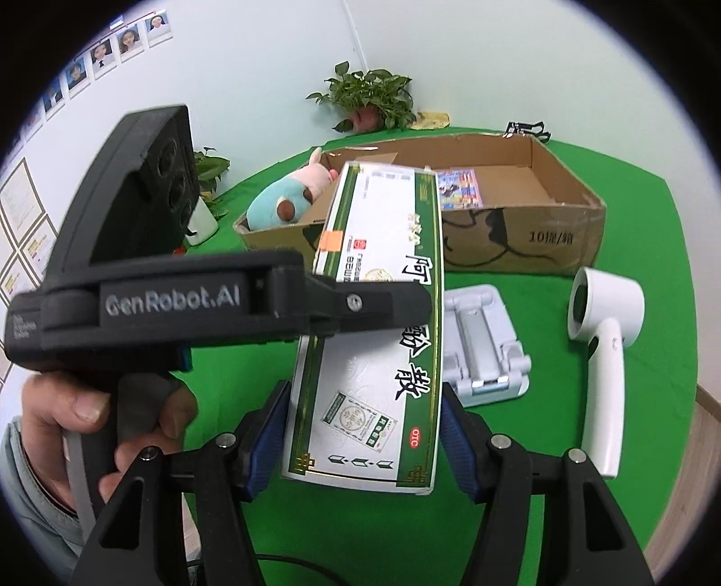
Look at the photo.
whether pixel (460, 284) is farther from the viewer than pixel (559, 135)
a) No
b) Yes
a
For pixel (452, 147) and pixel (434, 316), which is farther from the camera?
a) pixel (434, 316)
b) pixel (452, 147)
b
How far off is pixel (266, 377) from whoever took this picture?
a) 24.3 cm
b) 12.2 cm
a
